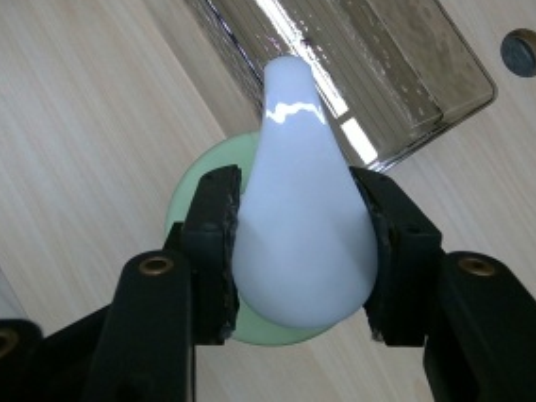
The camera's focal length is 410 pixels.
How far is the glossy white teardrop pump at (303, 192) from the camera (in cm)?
9.3
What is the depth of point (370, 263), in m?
0.087
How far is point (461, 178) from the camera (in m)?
0.378
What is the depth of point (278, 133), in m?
0.101
